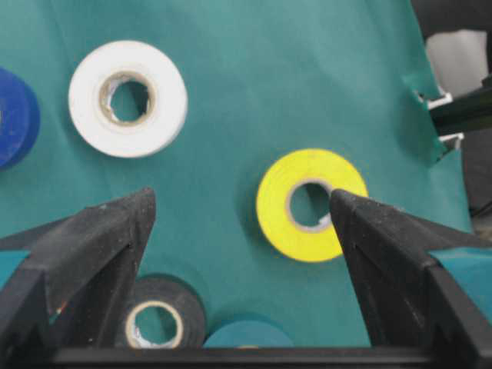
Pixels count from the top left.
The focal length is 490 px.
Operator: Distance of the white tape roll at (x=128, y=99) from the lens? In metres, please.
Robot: 0.341 metres
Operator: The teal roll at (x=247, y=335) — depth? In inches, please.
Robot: 12.6 inches
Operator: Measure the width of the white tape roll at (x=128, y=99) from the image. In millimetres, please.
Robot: 78 millimetres
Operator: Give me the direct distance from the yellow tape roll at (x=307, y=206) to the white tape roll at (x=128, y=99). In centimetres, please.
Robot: 14.6 centimetres
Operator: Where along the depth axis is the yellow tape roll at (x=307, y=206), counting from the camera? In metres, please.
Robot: 0.343 metres
